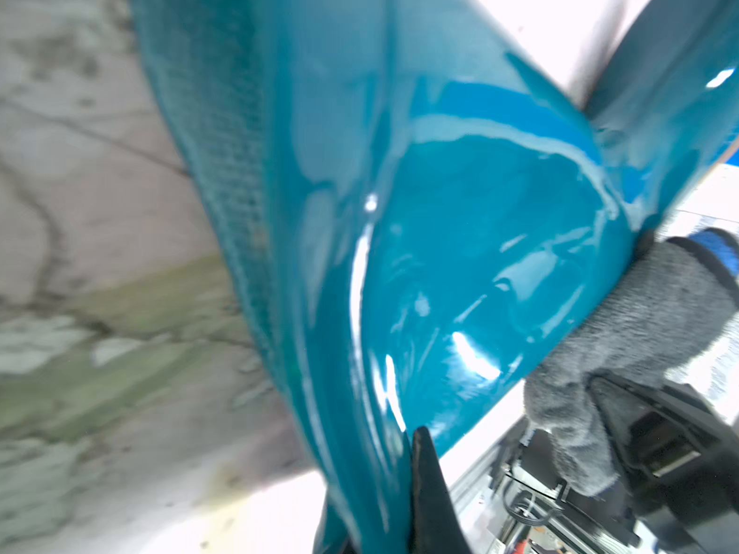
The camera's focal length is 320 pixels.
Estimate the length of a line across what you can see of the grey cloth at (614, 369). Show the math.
True span ≈ 15.6 cm
Edge pixels: (554, 452), (703, 248)
Span in pixels = √((703 - 554)² + (452 - 248)²) = 253 px
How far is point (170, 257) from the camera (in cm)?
6.3
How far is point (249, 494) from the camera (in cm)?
10.1
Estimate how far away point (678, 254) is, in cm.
16.8
